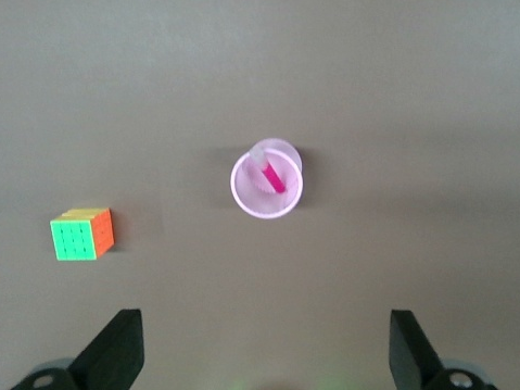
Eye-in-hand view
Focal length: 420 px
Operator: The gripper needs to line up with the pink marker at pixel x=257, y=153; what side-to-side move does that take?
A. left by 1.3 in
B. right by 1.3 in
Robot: A
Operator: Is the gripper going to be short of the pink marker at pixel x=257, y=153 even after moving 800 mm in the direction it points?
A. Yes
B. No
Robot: B
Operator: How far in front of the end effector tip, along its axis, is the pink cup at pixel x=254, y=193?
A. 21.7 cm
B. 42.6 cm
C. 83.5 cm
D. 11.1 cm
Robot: B
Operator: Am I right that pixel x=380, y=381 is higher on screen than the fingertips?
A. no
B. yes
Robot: A
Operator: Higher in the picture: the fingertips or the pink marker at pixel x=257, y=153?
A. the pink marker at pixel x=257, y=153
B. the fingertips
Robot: A
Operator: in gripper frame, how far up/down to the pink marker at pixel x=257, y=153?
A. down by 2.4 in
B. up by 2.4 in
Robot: B
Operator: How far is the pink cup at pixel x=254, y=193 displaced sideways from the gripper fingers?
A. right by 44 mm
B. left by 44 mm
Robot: B
